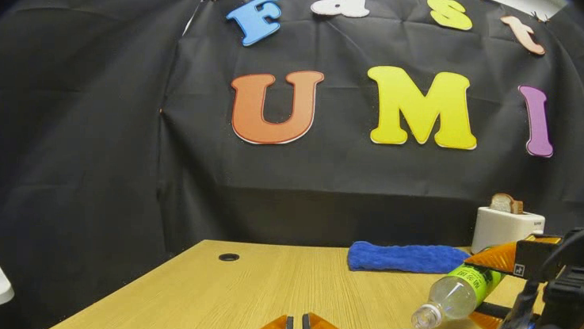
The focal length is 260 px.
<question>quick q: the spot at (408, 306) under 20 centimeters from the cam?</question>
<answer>nope</answer>
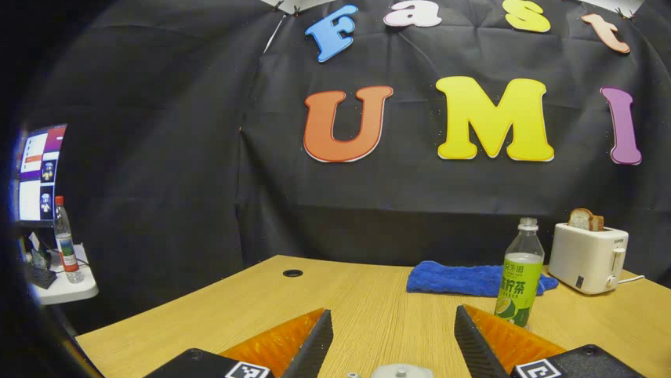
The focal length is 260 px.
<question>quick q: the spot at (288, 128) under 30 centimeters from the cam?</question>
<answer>nope</answer>
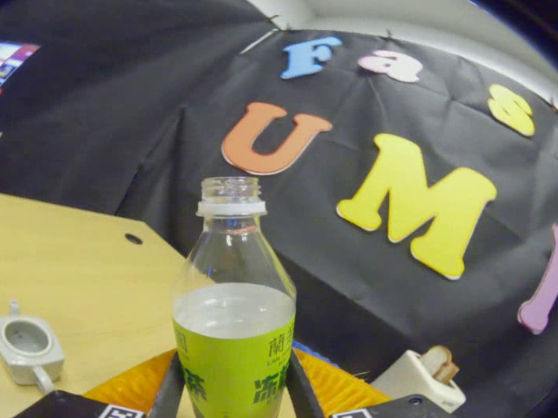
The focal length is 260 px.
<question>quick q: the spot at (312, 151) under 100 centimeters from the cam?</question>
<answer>yep</answer>
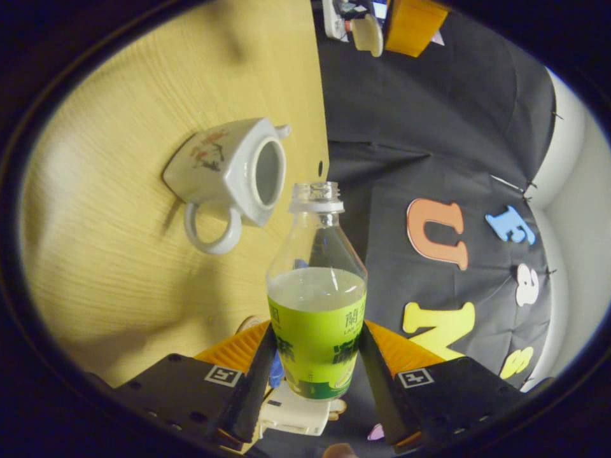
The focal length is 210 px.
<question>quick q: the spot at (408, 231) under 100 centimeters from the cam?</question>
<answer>yep</answer>
